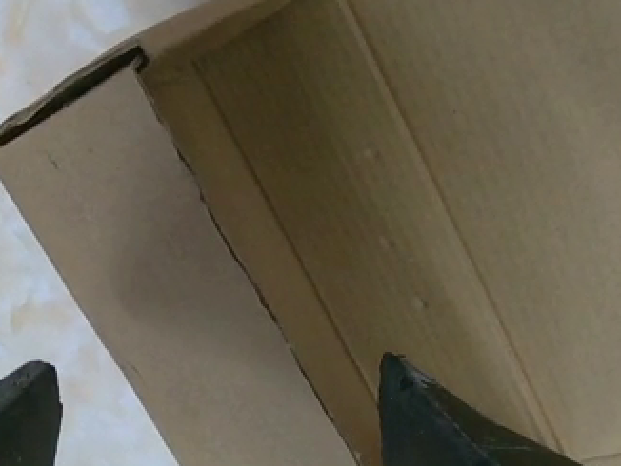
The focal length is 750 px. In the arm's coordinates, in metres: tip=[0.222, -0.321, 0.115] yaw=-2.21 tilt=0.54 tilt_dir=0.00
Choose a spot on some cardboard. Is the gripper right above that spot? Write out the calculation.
Cardboard: at (501, 149)
Going straight down, the gripper lands at: (224, 364)
Offset right in the picture ≈ 0.048 m
Offset up in the picture ≈ 0.026 m
Picture right, in the arm's axes = (cos(yaw), sin(yaw)) = (cos(-2.21), sin(-2.21)) = (-0.597, -0.803)
Picture up, in the arm's axes = (-sin(yaw), cos(yaw)) = (0.803, -0.597)
Move = offset right · picture right + offset up · picture up = 0.048 · (-0.597, -0.803) + 0.026 · (0.803, -0.597) = (-0.008, -0.054) m
New position = tip + move = (0.222, -0.321) + (-0.008, -0.054) = (0.214, -0.375) m
Length of the move = √((-0.008)² + (-0.054)²) = 0.055 m
Lined up (within 0.02 m)? 0.055 ≥ 0.02, so no
